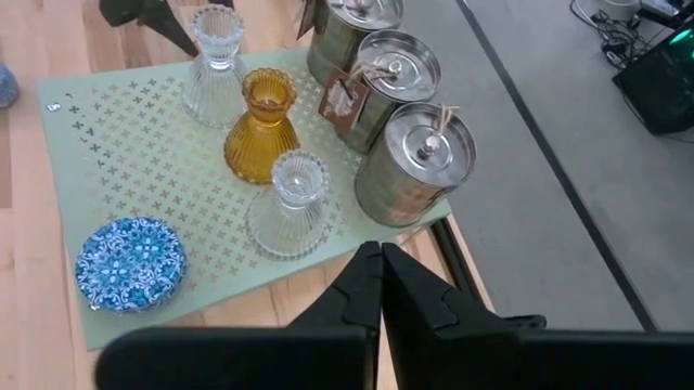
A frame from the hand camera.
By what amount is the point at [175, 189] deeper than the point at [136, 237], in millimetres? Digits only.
58

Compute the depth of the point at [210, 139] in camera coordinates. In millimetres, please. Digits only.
319

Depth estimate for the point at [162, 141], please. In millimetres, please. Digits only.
305

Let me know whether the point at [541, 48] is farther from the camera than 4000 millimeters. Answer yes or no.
no

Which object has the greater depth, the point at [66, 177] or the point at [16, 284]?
point at [16, 284]

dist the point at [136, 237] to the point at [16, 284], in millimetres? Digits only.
244

